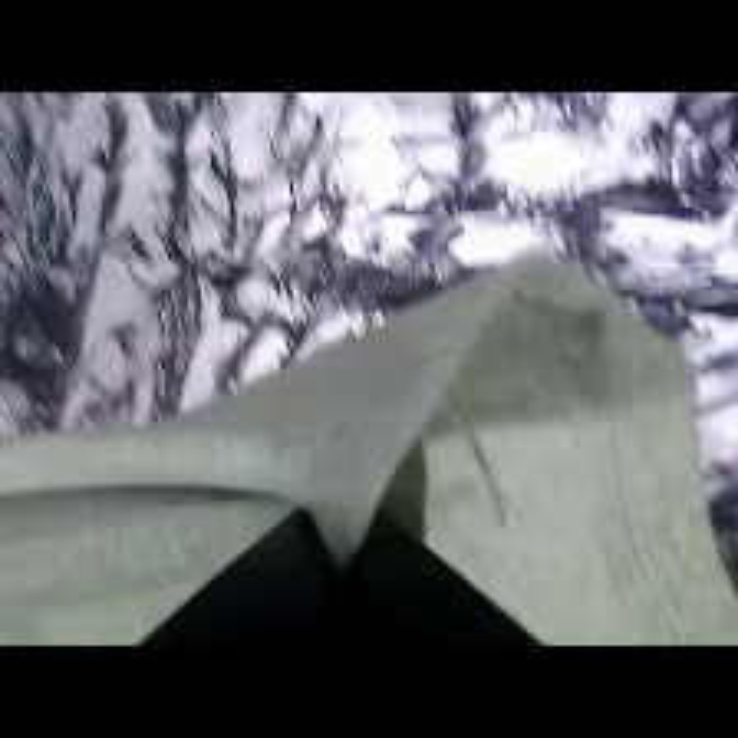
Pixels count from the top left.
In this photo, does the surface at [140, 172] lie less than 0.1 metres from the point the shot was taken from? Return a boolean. False
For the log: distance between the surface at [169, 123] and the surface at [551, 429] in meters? 0.184
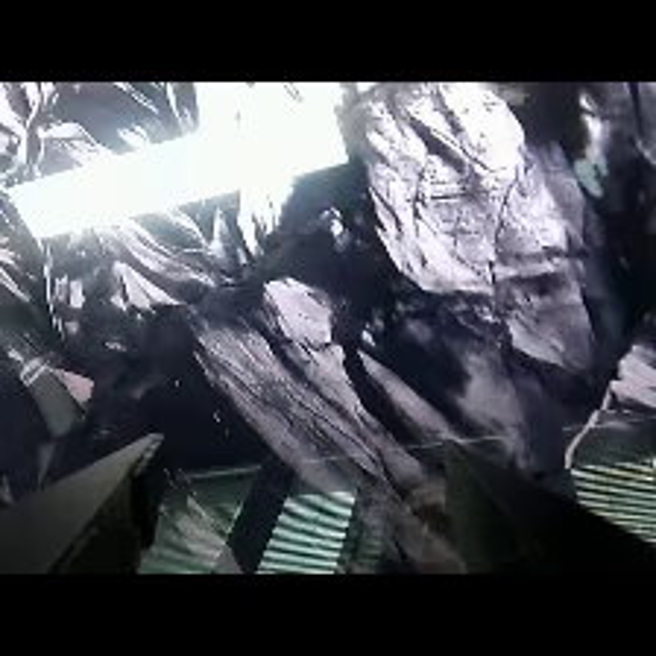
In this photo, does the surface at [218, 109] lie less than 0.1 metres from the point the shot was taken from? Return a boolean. False
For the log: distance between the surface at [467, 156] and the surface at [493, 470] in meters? 0.129
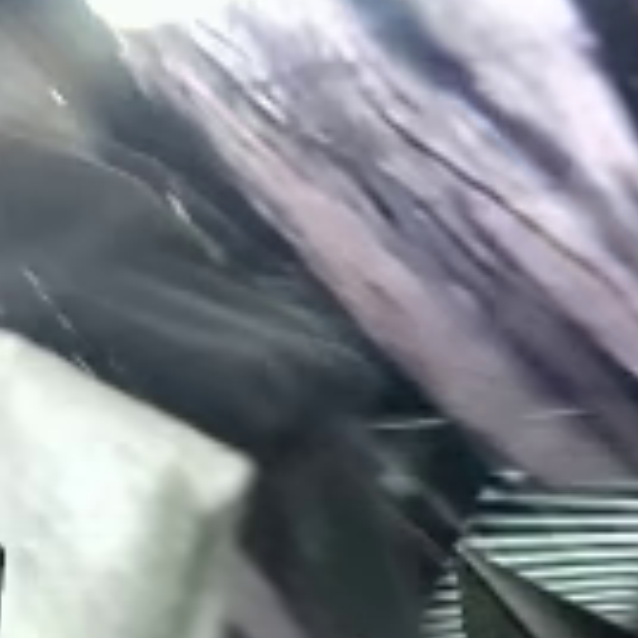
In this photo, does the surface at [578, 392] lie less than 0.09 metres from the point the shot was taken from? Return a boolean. False
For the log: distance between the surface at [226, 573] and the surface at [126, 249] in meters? 0.080
